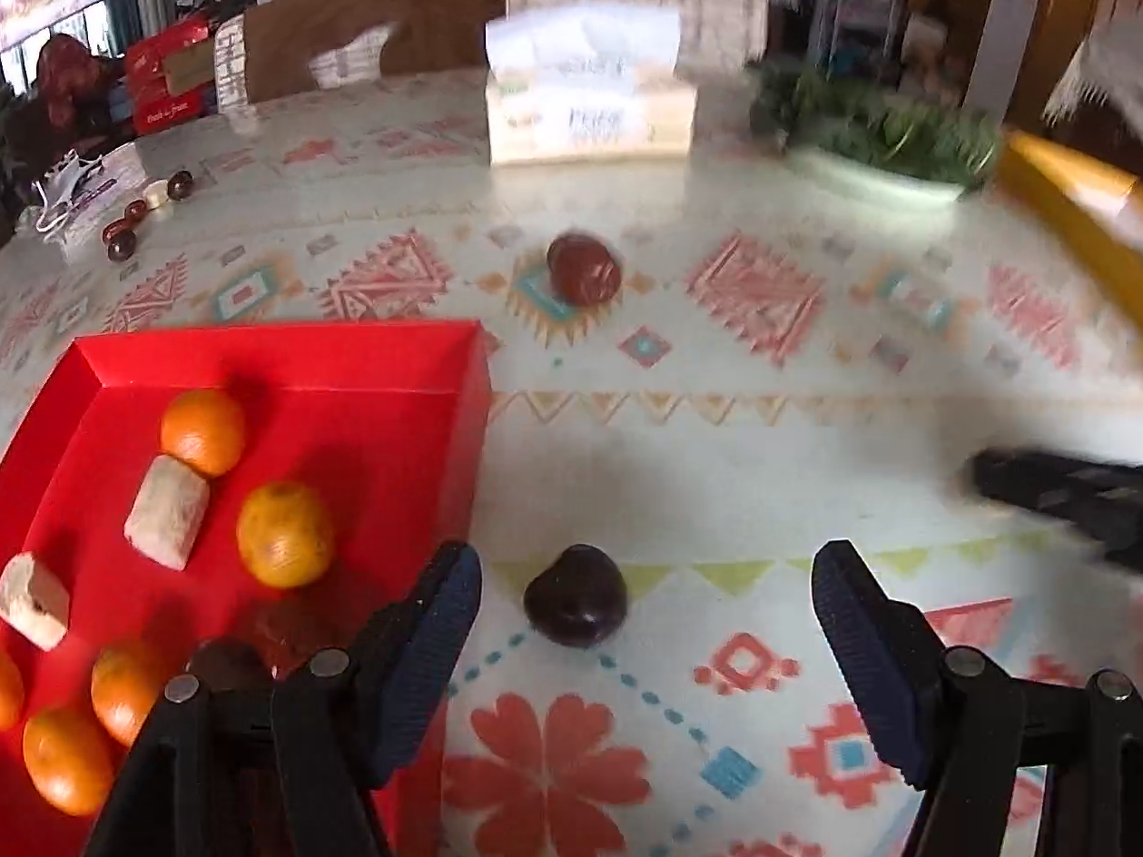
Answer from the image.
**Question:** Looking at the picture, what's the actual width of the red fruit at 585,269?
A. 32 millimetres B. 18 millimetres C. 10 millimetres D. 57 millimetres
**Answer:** A

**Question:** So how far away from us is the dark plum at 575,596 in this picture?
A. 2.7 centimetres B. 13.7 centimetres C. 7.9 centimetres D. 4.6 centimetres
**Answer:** B

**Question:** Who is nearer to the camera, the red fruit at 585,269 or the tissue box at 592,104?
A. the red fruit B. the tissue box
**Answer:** A

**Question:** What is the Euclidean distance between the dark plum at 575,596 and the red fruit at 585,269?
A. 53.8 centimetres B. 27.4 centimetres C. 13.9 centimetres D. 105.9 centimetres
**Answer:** C

